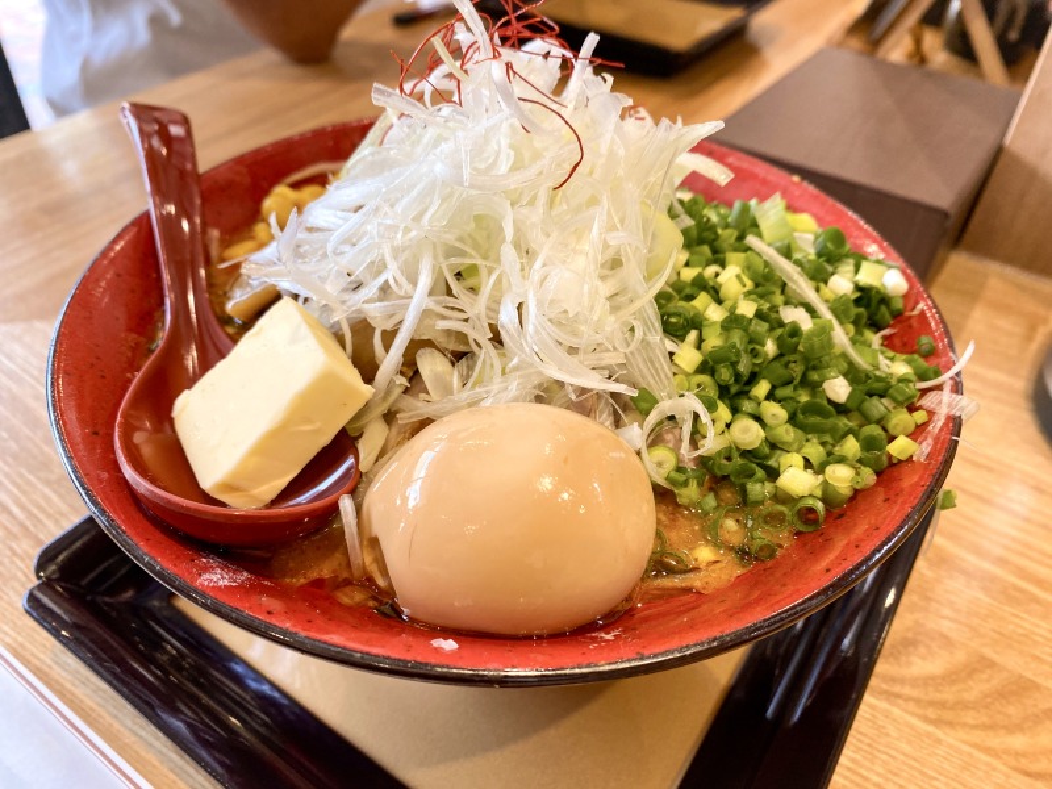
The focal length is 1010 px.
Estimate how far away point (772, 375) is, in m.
0.244
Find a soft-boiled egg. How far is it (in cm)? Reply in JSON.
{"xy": [512, 520], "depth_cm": 20.1}
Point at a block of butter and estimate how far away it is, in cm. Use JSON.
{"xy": [267, 406], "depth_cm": 22.1}
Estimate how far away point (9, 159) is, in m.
0.415
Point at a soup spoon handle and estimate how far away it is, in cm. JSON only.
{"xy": [176, 229], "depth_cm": 28.5}
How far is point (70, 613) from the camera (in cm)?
23.8
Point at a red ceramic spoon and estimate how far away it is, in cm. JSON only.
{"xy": [197, 357], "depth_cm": 26.1}
